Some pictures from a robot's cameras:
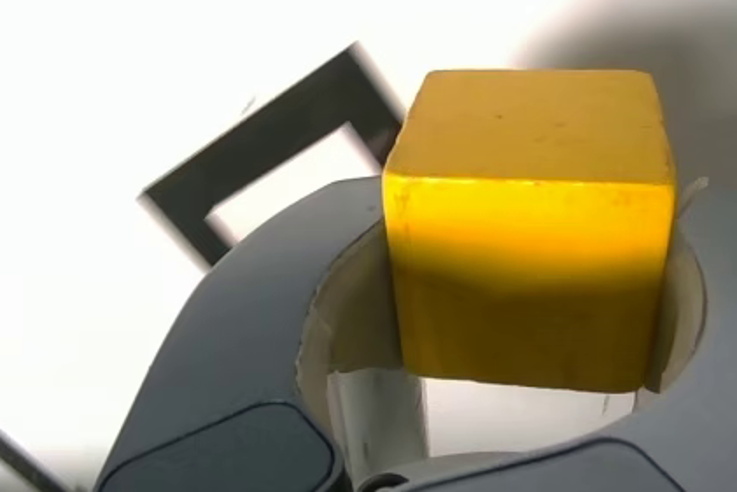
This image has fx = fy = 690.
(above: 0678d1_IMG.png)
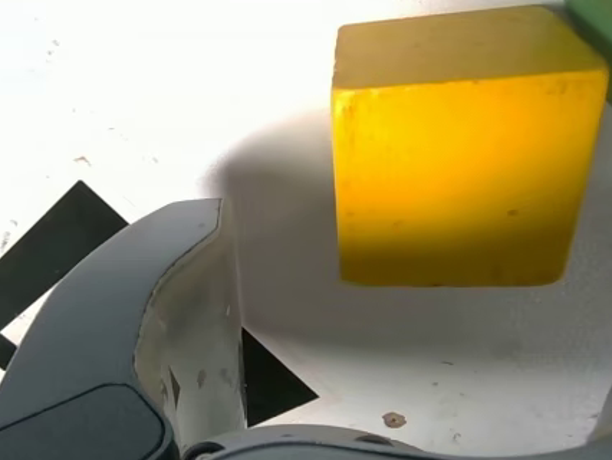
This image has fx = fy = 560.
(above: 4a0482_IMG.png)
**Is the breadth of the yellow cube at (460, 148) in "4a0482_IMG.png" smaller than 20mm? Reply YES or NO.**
NO

